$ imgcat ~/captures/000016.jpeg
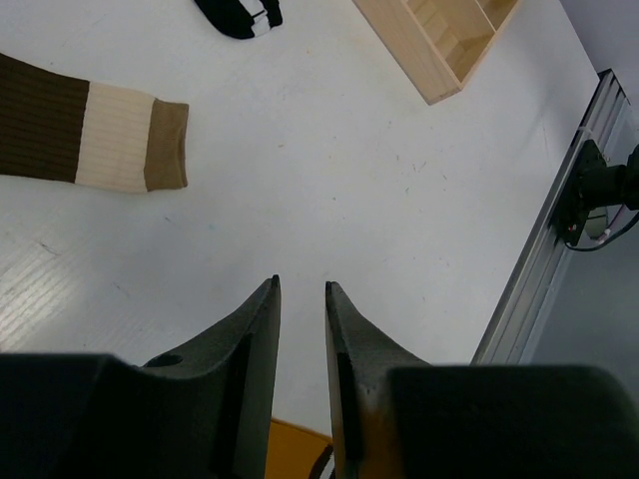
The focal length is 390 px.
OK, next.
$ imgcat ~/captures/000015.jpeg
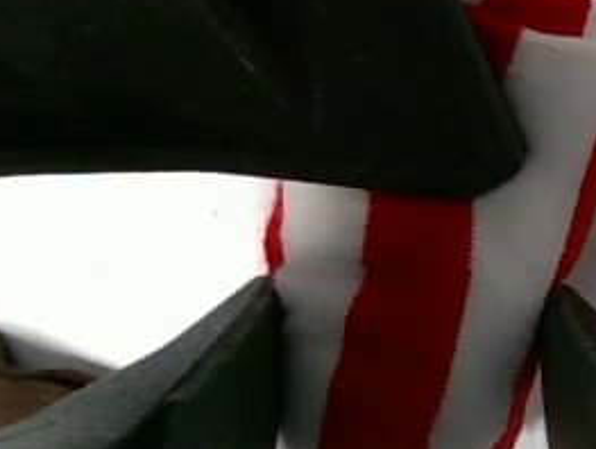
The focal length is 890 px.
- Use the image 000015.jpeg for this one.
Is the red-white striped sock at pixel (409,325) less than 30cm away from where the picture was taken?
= yes
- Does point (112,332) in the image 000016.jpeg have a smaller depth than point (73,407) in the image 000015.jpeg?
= no
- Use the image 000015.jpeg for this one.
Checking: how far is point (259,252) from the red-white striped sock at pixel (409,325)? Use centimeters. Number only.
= 6.4
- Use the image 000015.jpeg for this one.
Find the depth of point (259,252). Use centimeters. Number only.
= 18.8
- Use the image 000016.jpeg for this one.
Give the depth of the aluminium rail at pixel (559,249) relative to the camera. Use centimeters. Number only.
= 61.4
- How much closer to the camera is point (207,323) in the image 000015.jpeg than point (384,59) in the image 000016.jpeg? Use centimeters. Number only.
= 32.8
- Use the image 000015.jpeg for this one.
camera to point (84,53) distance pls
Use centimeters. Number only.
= 9.6
